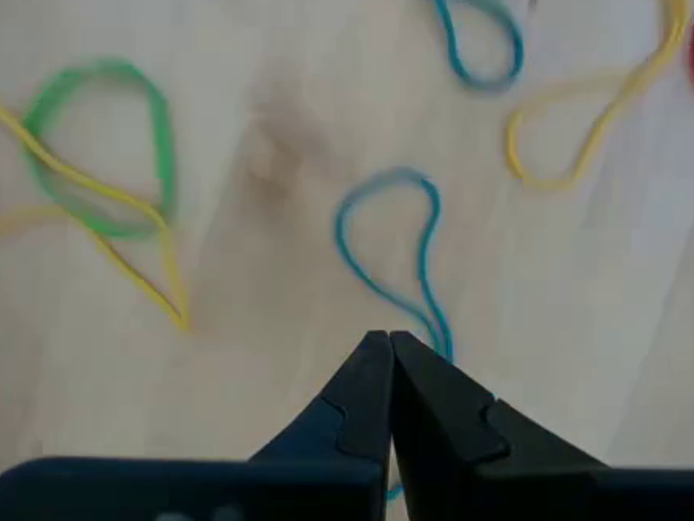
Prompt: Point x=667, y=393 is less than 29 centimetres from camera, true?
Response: yes

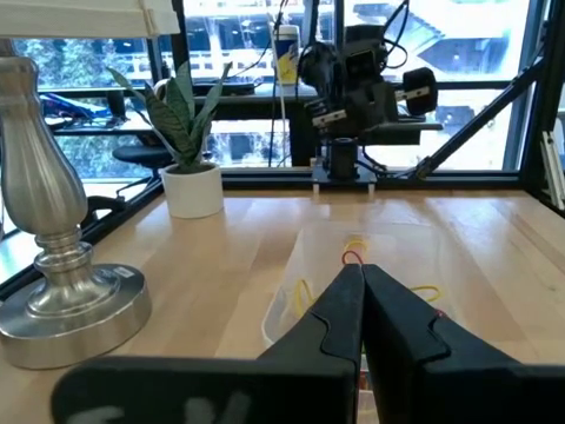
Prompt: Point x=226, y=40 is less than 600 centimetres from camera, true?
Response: yes

